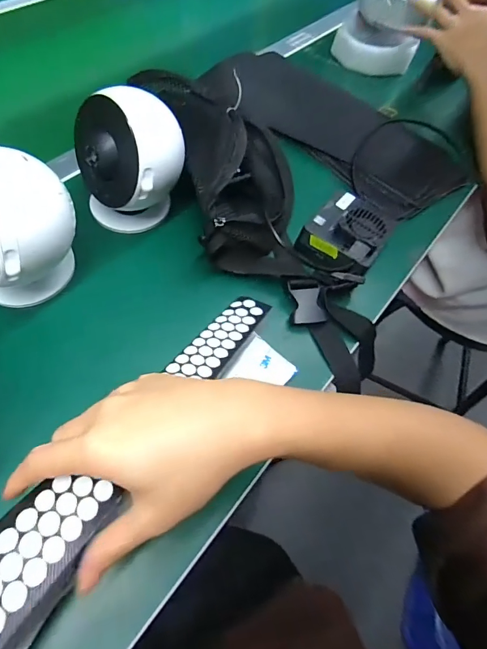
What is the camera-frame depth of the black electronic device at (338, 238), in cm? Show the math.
Opposite edges: (367, 201), (321, 270)
True size parallel to the image plane ≈ 8.1 cm
Apparent size = √((367 - 321)² + (270 - 201)²) = 83 px
Focal length ≈ 380 px
Distance = focal length × true size / apparent size = 380 × 8.1 / 83 = 37.1 cm
